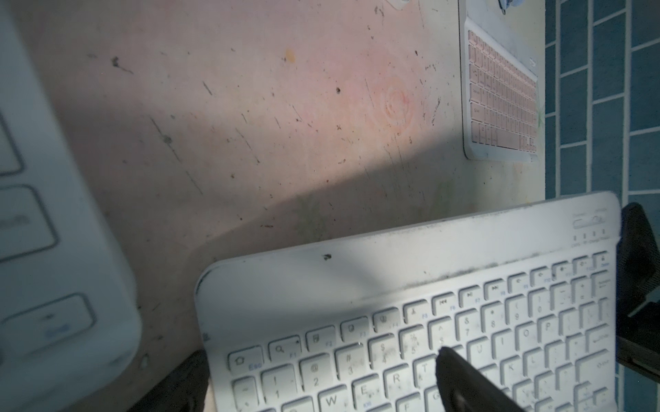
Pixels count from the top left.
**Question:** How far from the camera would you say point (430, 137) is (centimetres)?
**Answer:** 19.1 cm

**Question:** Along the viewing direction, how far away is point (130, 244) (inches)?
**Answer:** 3.2 in

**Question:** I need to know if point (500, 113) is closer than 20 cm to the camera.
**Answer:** no

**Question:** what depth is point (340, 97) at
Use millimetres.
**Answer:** 134 mm

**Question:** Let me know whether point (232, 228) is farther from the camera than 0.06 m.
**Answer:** yes

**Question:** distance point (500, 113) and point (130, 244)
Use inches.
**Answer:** 14.4 in

